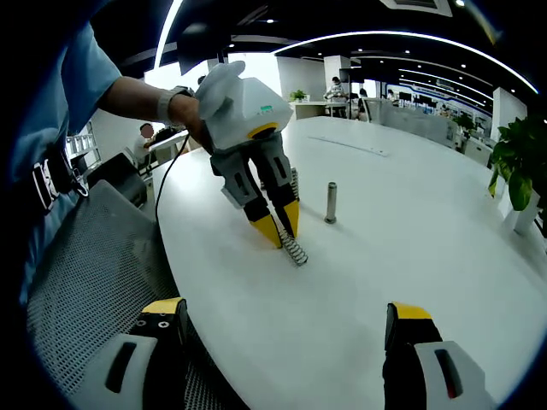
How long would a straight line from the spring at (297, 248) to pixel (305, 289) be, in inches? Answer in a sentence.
Measured in 3D, the distance from the spring at (297, 248) to pixel (305, 289) is 1.9 inches.
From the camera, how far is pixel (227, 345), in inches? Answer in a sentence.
Measured from the camera, pixel (227, 345) is 5.2 inches away.
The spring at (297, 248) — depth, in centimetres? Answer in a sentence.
The camera is separated from the spring at (297, 248) by 20.8 centimetres.
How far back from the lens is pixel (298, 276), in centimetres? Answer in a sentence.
The camera sees pixel (298, 276) at a depth of 19.0 centimetres.
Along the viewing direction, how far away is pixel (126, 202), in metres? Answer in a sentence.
The estimated depth of pixel (126, 202) from the camera is 0.255 metres.
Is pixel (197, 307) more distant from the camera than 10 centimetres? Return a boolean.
True
